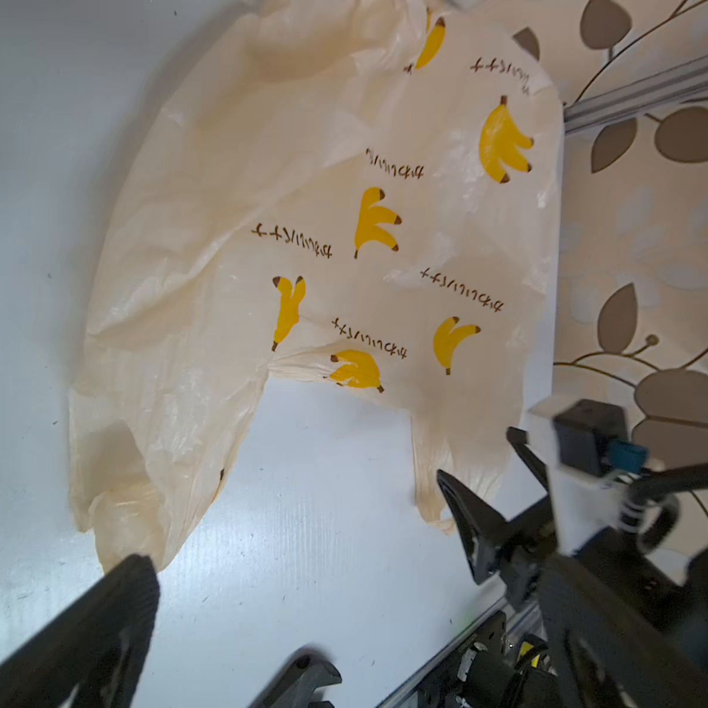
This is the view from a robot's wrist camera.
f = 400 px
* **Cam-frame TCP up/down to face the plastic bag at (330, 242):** up
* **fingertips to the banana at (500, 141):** 35.7 centimeters
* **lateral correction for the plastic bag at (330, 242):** 1.5 centimeters to the left
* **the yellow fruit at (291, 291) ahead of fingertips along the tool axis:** 20.2 centimeters
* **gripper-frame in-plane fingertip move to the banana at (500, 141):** 13.0 centimeters to the right, 8.6 centimeters up
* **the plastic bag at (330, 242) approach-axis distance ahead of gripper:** 24.4 centimeters
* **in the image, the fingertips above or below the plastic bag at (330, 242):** below
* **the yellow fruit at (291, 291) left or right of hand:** left
